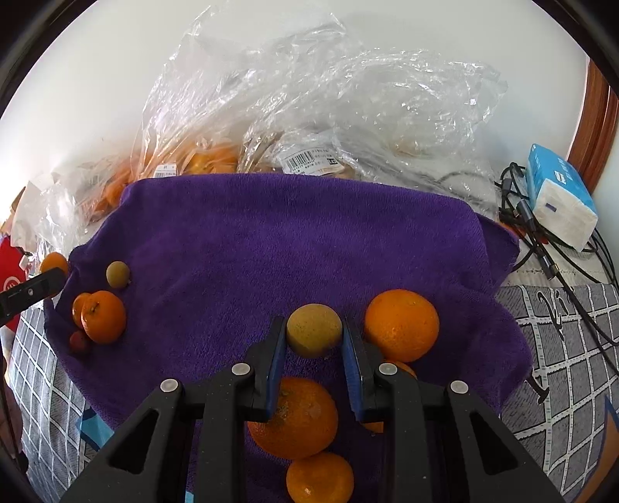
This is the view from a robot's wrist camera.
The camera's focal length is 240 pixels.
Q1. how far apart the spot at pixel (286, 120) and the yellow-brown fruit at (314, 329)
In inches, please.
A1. 8.0

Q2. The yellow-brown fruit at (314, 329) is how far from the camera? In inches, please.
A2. 4.1

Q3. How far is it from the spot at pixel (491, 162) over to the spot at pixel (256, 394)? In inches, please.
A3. 14.5

